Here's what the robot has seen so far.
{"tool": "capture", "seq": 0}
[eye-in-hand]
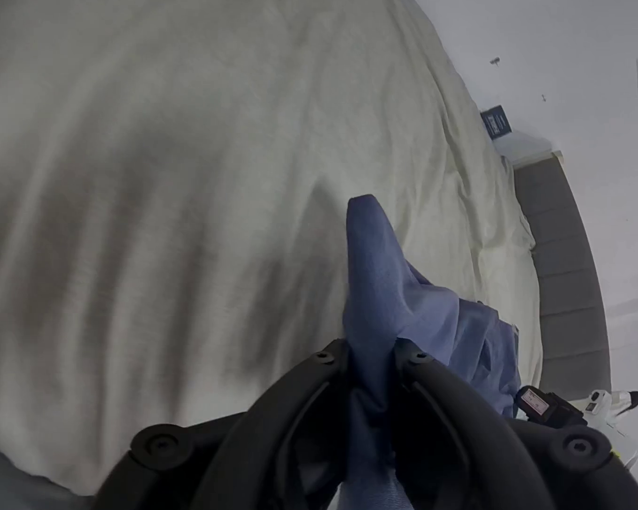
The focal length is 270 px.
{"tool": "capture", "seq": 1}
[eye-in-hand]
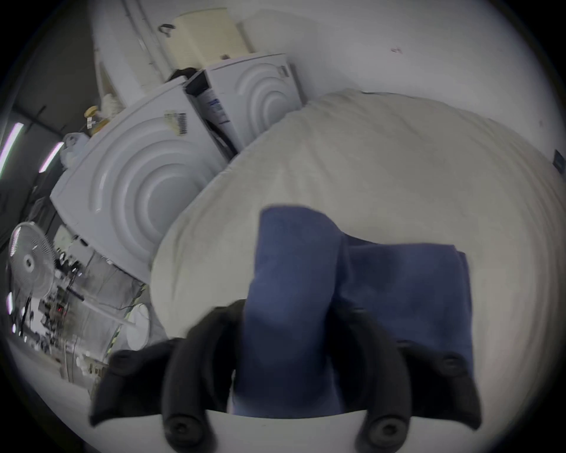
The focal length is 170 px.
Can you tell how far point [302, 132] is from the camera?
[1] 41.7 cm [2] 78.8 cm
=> 1
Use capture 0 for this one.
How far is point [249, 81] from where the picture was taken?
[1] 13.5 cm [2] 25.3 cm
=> 1
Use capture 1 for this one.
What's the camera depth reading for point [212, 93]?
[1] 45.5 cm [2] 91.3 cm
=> 1
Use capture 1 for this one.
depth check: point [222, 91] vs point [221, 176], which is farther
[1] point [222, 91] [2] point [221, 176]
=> 1
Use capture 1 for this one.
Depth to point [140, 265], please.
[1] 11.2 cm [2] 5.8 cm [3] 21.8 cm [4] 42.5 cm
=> 4
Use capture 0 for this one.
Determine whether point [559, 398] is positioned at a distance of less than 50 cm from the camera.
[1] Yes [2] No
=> 1
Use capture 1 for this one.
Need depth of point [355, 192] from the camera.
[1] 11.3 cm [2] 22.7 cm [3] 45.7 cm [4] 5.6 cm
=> 2
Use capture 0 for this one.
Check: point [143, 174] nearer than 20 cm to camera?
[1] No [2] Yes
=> 2
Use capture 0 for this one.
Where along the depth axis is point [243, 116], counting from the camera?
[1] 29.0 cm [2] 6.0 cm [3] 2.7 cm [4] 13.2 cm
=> 4
